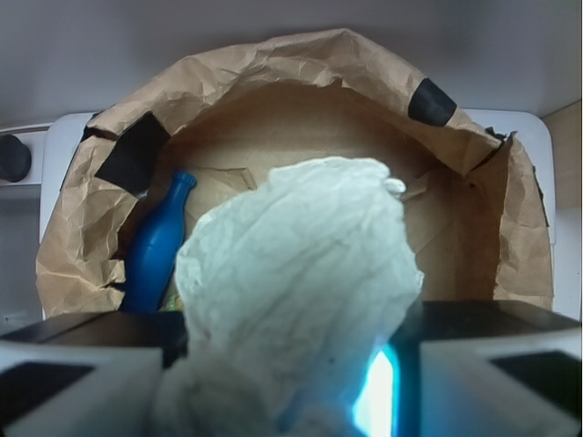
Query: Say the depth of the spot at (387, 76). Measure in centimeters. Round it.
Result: 15
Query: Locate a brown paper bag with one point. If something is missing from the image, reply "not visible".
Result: (82, 245)
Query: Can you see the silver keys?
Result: no
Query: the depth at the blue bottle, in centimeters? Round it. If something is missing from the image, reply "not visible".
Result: 21
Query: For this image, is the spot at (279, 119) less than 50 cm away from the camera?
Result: yes
